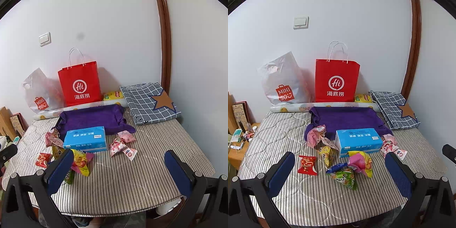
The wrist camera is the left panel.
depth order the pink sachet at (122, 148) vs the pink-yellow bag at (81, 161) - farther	The pink sachet
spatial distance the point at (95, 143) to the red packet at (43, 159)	22.2 centimetres
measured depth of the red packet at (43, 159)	31.6 centimetres
